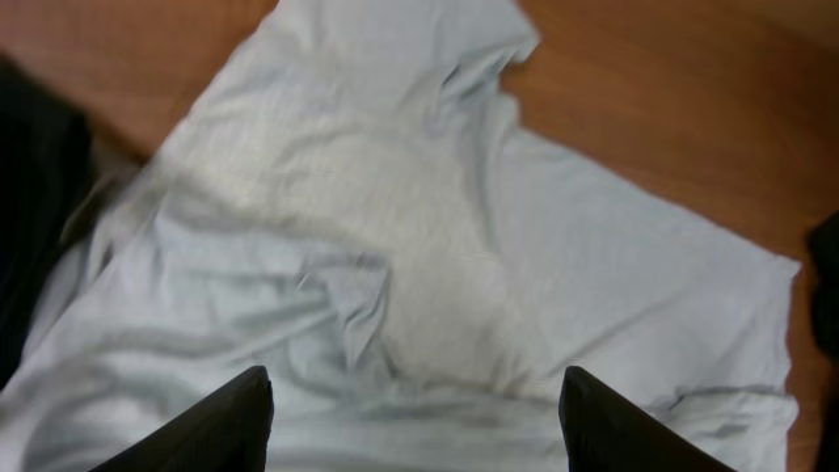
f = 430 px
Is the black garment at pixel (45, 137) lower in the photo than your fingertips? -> No.
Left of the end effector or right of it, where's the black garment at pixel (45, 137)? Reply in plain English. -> Relative to the gripper, the black garment at pixel (45, 137) is on the left.
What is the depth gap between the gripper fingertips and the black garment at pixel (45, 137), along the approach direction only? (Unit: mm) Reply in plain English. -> Along the gripper's pointing direction, the black garment at pixel (45, 137) lies ahead of the fingertips by 79mm.
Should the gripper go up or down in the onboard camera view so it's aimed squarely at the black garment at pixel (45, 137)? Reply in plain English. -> Aiming the end effector at the black garment at pixel (45, 137) requires, in the camera image, a move up.
